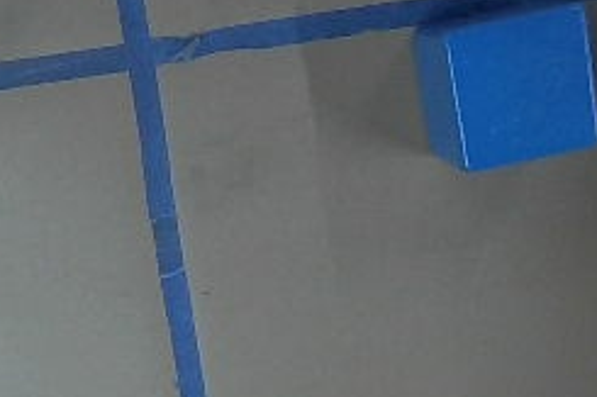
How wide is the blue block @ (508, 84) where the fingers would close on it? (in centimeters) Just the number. 6.1
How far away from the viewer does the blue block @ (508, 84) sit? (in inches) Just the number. 15.0
